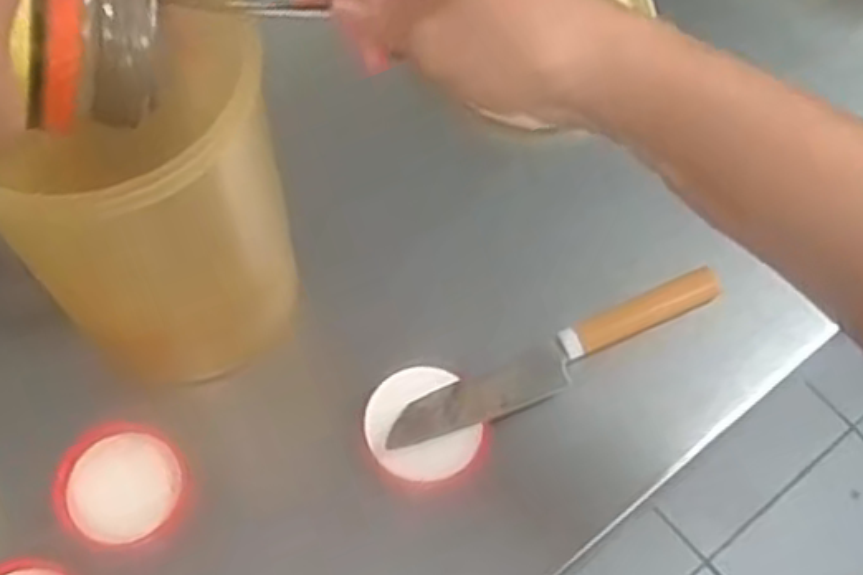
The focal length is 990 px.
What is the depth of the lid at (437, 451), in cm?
49.5
